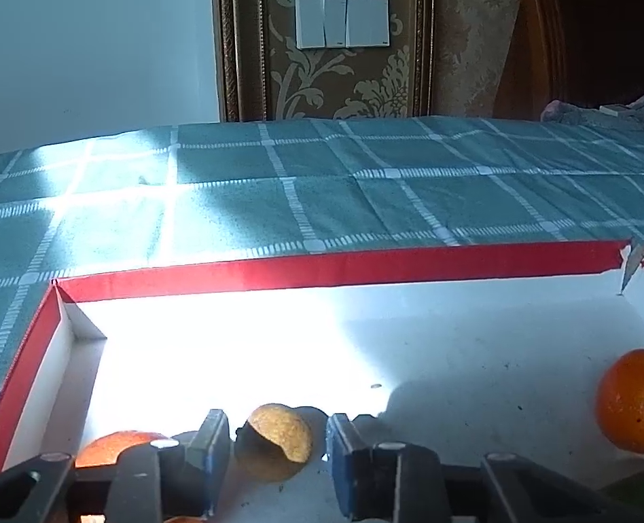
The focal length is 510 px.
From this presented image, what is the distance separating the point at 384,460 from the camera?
9.9 cm

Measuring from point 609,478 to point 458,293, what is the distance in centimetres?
11.7

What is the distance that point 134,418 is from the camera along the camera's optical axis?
0.605 feet

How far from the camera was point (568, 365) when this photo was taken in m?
0.218

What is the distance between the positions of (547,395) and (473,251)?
0.259ft

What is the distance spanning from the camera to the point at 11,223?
0.336m

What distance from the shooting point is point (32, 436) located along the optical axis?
0.161 meters

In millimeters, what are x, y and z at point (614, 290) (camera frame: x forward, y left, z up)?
(264, -174, -14)

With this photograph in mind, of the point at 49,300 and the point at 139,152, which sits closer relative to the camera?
the point at 49,300

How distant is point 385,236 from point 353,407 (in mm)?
152

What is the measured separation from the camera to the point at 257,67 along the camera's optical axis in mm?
720

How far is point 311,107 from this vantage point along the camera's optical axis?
804mm

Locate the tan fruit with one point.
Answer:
(276,442)

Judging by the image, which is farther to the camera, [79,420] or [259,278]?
[259,278]

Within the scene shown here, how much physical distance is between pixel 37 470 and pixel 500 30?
1156 millimetres

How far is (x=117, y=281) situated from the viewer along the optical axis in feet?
0.713

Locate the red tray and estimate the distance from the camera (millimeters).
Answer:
(346,272), 236 millimeters

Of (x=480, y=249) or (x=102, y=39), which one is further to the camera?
(x=102, y=39)

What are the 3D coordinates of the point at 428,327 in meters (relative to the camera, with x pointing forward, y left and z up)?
(0.237, -0.051, -0.031)
